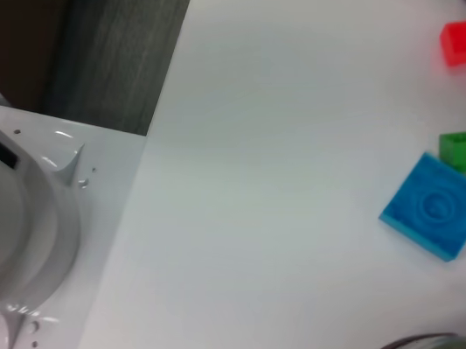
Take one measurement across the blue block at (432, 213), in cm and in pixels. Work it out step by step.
True size ~ 3.3 cm
Edge pixels: (415, 241), (458, 172)
Size in pixels = sqrt((458 - 415)**2 + (241 - 172)**2) = 81 px
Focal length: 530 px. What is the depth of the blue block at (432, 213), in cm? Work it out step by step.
Distance from the camera = focal length * true size / size in pixels = 530 * 3.3 / 81 = 21.6 cm
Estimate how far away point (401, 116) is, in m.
0.24
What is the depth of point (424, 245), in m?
0.21
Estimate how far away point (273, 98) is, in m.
0.25
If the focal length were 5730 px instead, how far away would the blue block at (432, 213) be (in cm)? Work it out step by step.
Distance from the camera = focal length * true size / size in pixels = 5730 * 3.3 / 81 = 233.4 cm
